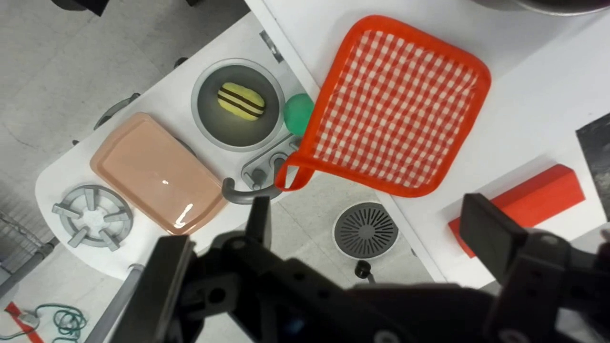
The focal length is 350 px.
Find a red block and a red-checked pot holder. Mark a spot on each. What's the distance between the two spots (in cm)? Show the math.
Red block: at (538, 197), depth ~ 25.0 cm
Red-checked pot holder: at (395, 107), depth ~ 23.0 cm
Gap in the image plane ~ 12.3 cm
Depth gap = 25.0 - 23.0 = 2.0 cm
Total distance = sqrt(gap in the image plane**2 + depth gap**2) = sqrt(12.3**2 + 2.0**2) = 12.5 cm
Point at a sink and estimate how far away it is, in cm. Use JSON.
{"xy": [205, 124], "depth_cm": 61.6}
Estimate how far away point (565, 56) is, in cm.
22.8
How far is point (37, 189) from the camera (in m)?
0.650
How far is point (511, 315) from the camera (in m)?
0.075
